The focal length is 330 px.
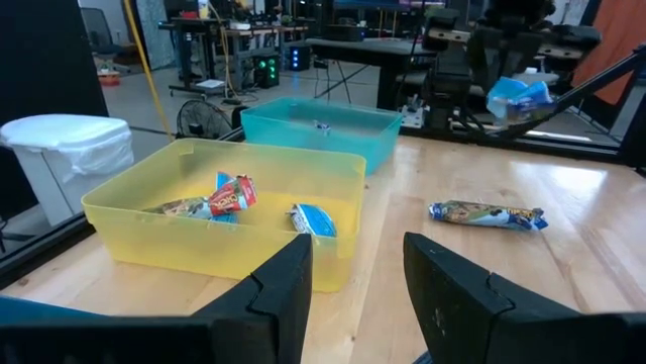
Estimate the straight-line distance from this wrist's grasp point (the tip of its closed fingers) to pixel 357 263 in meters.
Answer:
0.25

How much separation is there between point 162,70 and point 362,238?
16.120ft

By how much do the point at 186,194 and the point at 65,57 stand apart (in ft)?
6.74

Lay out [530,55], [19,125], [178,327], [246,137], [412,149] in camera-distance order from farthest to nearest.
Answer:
1. [19,125]
2. [412,149]
3. [246,137]
4. [530,55]
5. [178,327]

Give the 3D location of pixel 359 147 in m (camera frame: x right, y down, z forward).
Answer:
(0.054, -0.060, 0.513)

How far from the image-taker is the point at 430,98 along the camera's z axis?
0.69m

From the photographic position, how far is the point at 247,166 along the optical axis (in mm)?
461

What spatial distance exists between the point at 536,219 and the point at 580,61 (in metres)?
0.19

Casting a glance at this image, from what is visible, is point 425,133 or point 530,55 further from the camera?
point 425,133

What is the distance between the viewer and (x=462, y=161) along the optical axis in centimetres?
61.8

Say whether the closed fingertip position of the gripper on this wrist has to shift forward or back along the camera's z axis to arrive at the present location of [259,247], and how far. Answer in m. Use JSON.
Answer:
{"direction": "forward", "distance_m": 0.177}

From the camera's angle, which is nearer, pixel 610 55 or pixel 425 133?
pixel 425 133

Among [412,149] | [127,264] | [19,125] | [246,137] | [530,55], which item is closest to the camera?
[127,264]

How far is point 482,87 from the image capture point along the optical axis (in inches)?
15.02

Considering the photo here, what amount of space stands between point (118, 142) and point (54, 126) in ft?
0.86

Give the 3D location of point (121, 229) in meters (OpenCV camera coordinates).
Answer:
(-0.190, 0.041, 0.302)

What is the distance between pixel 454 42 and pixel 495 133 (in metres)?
0.35

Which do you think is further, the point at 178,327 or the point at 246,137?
the point at 246,137

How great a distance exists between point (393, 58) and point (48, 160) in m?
1.38

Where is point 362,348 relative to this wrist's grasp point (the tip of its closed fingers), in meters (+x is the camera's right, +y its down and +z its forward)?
(0.020, 0.110, 0.149)

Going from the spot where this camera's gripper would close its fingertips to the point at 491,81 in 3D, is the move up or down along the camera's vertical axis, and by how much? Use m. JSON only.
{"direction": "up", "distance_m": 0.139}

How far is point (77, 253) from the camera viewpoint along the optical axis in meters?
0.34

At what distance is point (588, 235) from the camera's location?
1.356ft

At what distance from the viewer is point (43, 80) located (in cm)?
175.7

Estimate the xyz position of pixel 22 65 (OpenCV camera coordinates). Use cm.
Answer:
(-154.5, -61.2, 165.4)

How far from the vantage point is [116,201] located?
340mm

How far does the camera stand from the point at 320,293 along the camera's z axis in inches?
12.12
